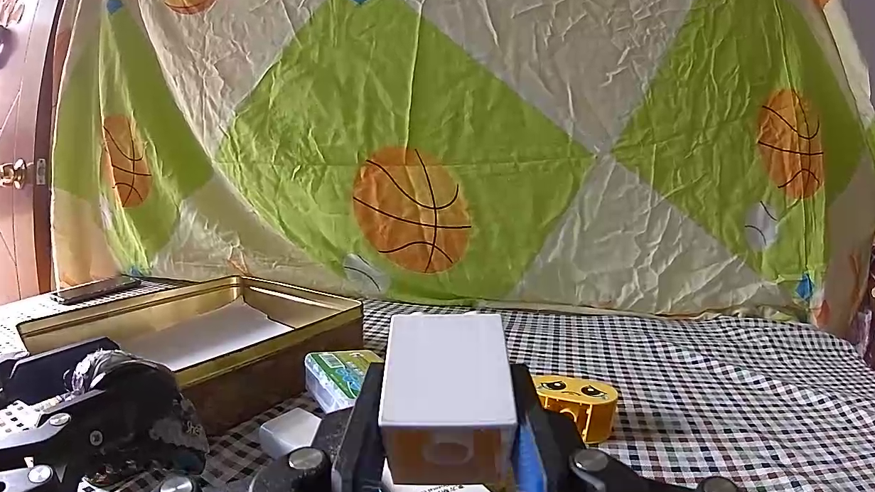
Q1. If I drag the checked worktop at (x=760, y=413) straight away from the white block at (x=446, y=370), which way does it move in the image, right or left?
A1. right

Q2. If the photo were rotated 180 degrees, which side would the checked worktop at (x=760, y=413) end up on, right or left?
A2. left

